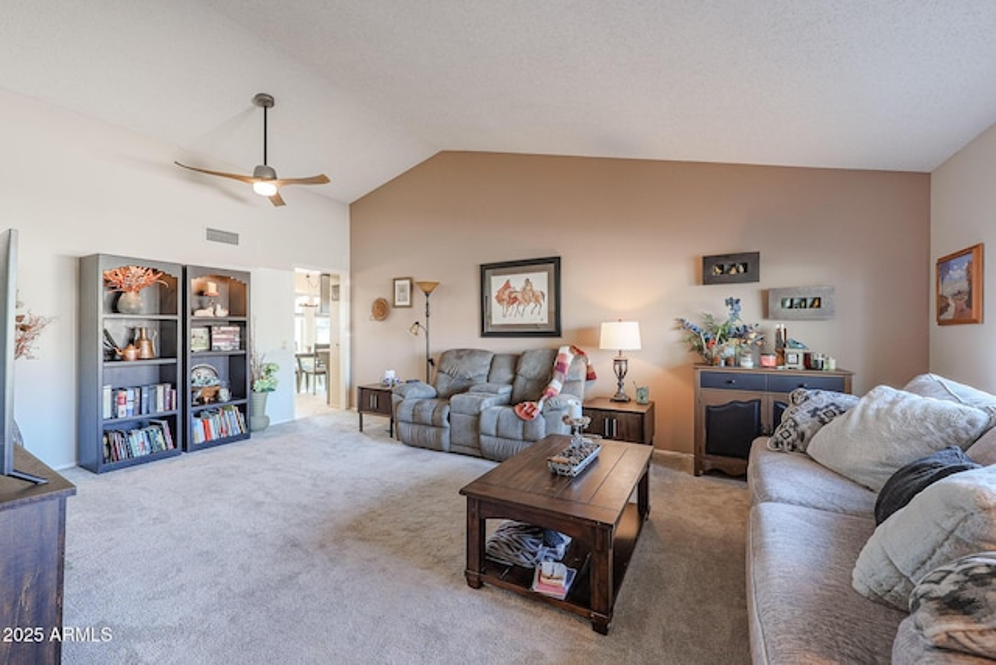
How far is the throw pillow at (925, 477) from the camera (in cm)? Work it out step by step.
Edges: (875, 524), (979, 464)
Actual span: about 40.9 cm
Span in pixels = sqrt((979 - 875)^2 + (524 - 464)^2) = 120 px
Focal length: about 430 px
Depth = focal length * actual span / span in pixels = 430 * 40.9 / 120 = 146.6 cm
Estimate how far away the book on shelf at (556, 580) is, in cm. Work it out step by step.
Edges: (534, 572), (572, 583)
Actual span: about 17.0 cm
Span in pixels = sqrt((572 - 534)^2 + (583 - 572)^2) = 40 px
Depth = focal length * actual span / span in pixels = 430 * 17.0 / 40 = 182.8 cm
